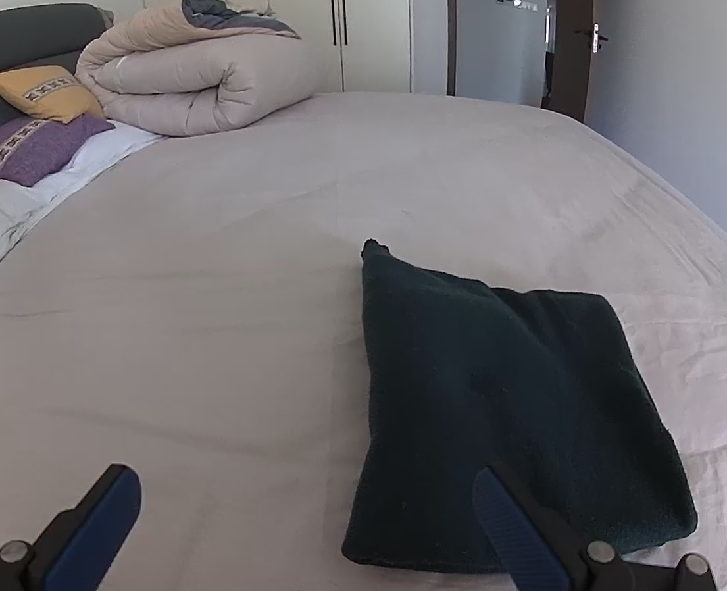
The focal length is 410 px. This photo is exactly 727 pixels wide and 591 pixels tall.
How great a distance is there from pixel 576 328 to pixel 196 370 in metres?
0.377

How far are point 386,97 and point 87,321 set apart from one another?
4.711ft

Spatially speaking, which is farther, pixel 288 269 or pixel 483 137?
pixel 483 137

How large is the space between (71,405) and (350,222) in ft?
1.414

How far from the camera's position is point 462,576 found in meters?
0.206

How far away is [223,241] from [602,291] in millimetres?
513

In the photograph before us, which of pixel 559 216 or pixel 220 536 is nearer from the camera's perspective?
pixel 220 536

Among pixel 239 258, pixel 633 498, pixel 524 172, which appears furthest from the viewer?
pixel 524 172

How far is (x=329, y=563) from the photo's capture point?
0.214 meters

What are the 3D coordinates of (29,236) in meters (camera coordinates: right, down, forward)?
(-0.727, -0.161, 0.669)

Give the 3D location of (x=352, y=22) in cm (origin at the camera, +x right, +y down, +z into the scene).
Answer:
(0.5, -181.3, 223.9)

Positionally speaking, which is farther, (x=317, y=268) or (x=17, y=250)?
(x=17, y=250)

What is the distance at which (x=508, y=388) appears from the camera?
321 mm

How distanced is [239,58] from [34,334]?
1.120 metres

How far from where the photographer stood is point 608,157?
3.193 ft

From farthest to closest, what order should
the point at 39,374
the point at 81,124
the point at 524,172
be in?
the point at 81,124, the point at 524,172, the point at 39,374

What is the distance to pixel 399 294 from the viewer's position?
1.320 feet

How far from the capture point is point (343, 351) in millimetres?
370

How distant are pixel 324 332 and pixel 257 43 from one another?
4.231ft

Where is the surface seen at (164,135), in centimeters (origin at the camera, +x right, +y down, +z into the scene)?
(-69.2, -60.6, 126.9)

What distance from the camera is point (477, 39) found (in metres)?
2.742

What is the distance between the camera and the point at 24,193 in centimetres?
79.6

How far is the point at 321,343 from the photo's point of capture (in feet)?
1.236
